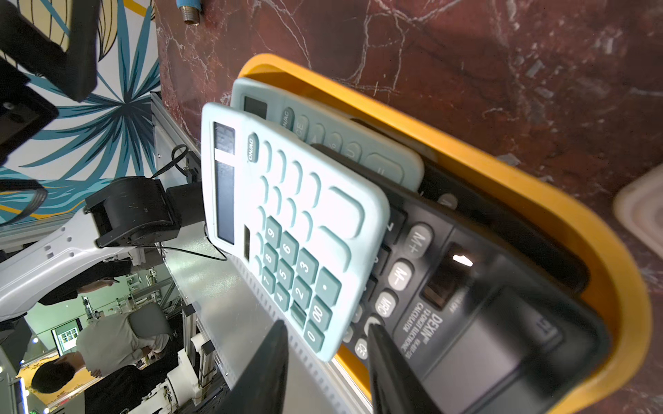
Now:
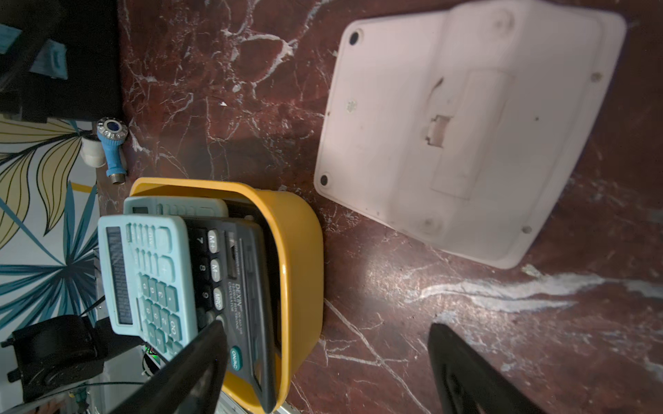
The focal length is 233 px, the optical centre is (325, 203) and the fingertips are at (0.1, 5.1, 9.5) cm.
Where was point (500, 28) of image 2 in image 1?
out of view
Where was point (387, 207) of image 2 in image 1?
out of view
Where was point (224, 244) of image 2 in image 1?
[441, 258]
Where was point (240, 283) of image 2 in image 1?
[447, 322]
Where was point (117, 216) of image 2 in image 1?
[231, 111]
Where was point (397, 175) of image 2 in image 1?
out of view
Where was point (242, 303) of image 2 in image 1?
[435, 340]
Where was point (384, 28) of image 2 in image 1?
out of view
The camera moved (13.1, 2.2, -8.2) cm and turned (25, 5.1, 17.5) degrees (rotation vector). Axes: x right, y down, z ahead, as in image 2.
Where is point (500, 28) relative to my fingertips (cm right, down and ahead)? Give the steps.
In image 1: out of view, so can't triangulate
Depth by eye ≈ 10.2 cm
Right of the camera ≈ 7.7 cm
Down from the camera ≈ -7.2 cm
From the fingertips = (right, down, depth) - fingertips = (7.7, -7.2, 10.2) - (0.1, 5.1, 9.5) = (7.6, -12.3, 0.7) cm
Between the fingers? no
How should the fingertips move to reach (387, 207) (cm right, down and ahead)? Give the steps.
In image 1: out of view, so can't triangulate
Depth by eye ≈ 14.5 cm
Right of the camera = (x - centre x) × depth / focal length = (387 - 325) × 14.5 / 233 = 3.9 cm
Down from the camera = (y - centre y) × depth / focal length = (207 - 203) × 14.5 / 233 = 0.2 cm
From the fingertips = (right, down, depth) - fingertips = (3.9, 0.2, 14.5) - (0.1, 5.1, 9.5) = (3.8, -4.9, 5.0) cm
Between the fingers? no
